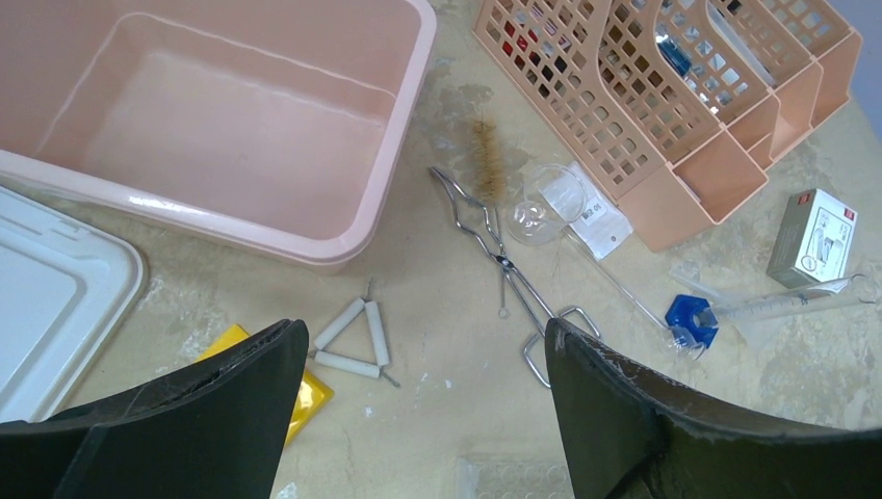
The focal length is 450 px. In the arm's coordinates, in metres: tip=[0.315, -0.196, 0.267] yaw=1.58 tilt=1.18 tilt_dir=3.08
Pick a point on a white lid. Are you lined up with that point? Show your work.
White lid: pixel (72, 269)
Spot straight below the gripper: (386, 381)
Offset right in the picture ≈ -0.252 m
Offset up in the picture ≈ 0.079 m
Picture right, in the arm's axes = (cos(yaw), sin(yaw)) = (cos(1.58), sin(1.58)) = (-0.009, 1.000)
Picture up, in the arm's axes = (-sin(yaw), cos(yaw)) = (-1.000, -0.009)
Move = offset right · picture right + offset up · picture up = -0.252 · (-0.009, 1.000) + 0.079 · (-1.000, -0.009) = (-0.077, -0.253) m
New position = tip + move = (0.315, -0.196) + (-0.077, -0.253) = (0.238, -0.449) m
Distance to move = √((-0.077)² + (-0.253)²) = 0.264 m
Lined up (within 0.02 m)? 0.264 ≥ 0.02, so no
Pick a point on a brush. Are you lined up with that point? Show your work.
Brush: pixel (488, 151)
Spot straight below the gripper: (386, 381)
Offset right in the picture ≈ 0.088 m
Offset up in the picture ≈ 0.220 m
Picture right, in the arm's axes = (cos(yaw), sin(yaw)) = (cos(1.58), sin(1.58)) = (-0.009, 1.000)
Picture up, in the arm's axes = (-sin(yaw), cos(yaw)) = (-1.000, -0.009)
Move = offset right · picture right + offset up · picture up = 0.088 · (-0.009, 1.000) + 0.220 · (-1.000, -0.009) = (-0.221, 0.086) m
New position = tip + move = (0.315, -0.196) + (-0.221, 0.086) = (0.094, -0.110) m
Distance to move = √((-0.221)² + 0.086²) = 0.237 m
Lined up (within 0.02 m)? 0.237 ≥ 0.02, so no
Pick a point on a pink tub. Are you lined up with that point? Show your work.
Pink tub: pixel (206, 114)
Spot straight below the gripper: (386, 381)
Offset right in the picture ≈ -0.181 m
Offset up in the picture ≈ 0.236 m
Picture right, in the arm's axes = (cos(yaw), sin(yaw)) = (cos(1.58), sin(1.58)) = (-0.009, 1.000)
Picture up, in the arm's axes = (-sin(yaw), cos(yaw)) = (-1.000, -0.009)
Move = offset right · picture right + offset up · picture up = -0.181 · (-0.009, 1.000) + 0.236 · (-1.000, -0.009) = (-0.234, -0.183) m
New position = tip + move = (0.315, -0.196) + (-0.234, -0.183) = (0.081, -0.379) m
Distance to move = √((-0.234)² + (-0.183)²) = 0.297 m
Lined up (within 0.02 m)? 0.297 ≥ 0.02, so no
